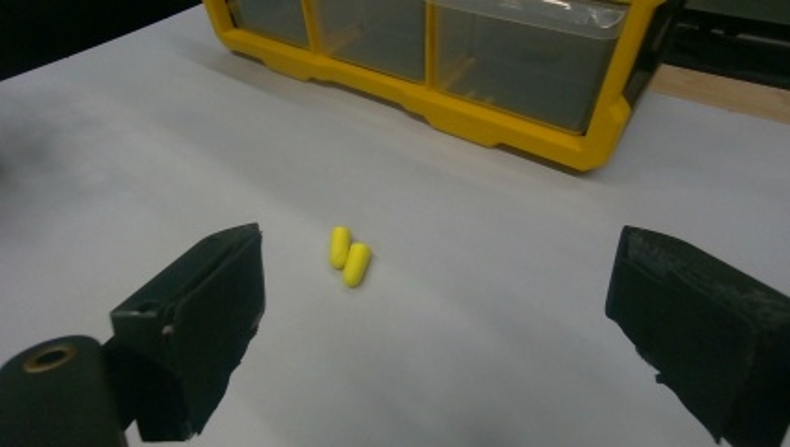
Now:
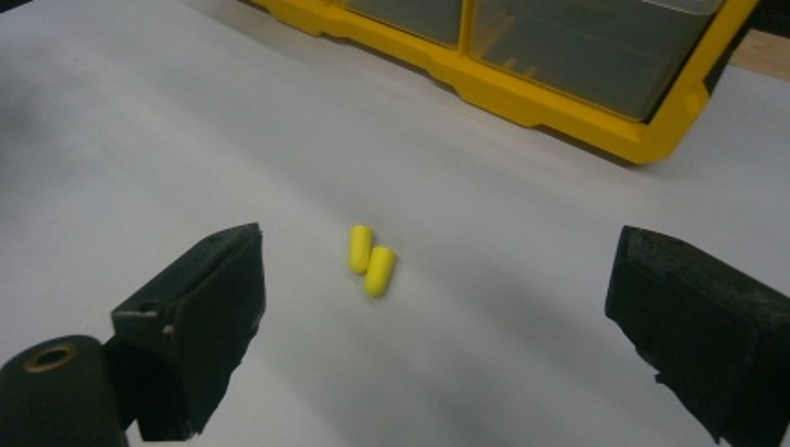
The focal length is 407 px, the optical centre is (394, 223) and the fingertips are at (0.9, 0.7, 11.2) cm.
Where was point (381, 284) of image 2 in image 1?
[358, 276]
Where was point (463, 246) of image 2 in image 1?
[432, 244]
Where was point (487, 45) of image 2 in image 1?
[451, 80]
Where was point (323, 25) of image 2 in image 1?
[311, 71]
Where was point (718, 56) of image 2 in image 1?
[629, 73]
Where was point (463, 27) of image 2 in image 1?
[427, 64]
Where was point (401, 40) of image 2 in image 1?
[377, 79]
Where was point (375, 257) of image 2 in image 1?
[352, 253]
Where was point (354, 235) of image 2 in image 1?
[334, 235]
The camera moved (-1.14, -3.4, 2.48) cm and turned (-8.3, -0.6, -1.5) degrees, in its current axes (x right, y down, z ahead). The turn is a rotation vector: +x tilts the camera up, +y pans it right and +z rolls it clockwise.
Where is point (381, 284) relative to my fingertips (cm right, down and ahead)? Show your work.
In image 1: (358, 276)
Lens distortion: small
Corrected for the turn = (358, 276) rotated by (8.3, 0.6, 1.5) degrees = (362, 216)
Parallax in y = 216 - 284 = -68 px
Pixels from centre = 216 - 223 = -7 px
Depth = (focal length · move down - pixels from centre · move ahead) / parallax = (407 · (-3.4) - (-7) · 2.48) / (-68) = (-1383.8 - (-17.36)) / (-68) = -1366.44 / (-68) = 20.1 cm
Right of the camera = (x - centre x) · depth / focal length = (381 - 394) · 20.1 / 407 = -0.6 cm
Down from the camera = (y - centre y) · depth / focal length = (284 - 223) · 20.1 / 407 = 3.0 cm
Offset = (right, down, depth) - fingertips = (-0.6, 3.0, 20.1) - (0.9, 0.7, 11.2) = (-1.5, 2.3, 8.9) cm
Would closing now pinch that exact spot? no
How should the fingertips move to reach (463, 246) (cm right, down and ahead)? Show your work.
In image 1: (432, 244)
Lens distortion: small
Corrected for the turn = (432, 244) rotated by (8.3, 0.6, 1.5) degrees = (437, 186)
Parallax in y = 186 - 246 = -60 px
Pixels from centre = 186 - 223 = -37 px
Depth = (focal length · move down - pixels from centre · move ahead) / parallax = (407 · (-3.4) - (-37) · 2.48) / (-60) = (-1383.8 - (-91.76)) / (-60) = -1292.04 / (-60) = 21.5 cm
Right of the camera = (x - centre x) · depth / focal length = (463 - 394) · 21.5 / 407 = 3.6 cm
Down from the camera = (y - centre y) · depth / focal length = (246 - 223) · 21.5 / 407 = 1.2 cm
Offset = (right, down, depth) - fingertips = (3.6, 1.2, 21.5) - (0.9, 0.7, 11.2) = (2.7, 0.5, 10.3) cm
Would closing now pinch that exact spot? no
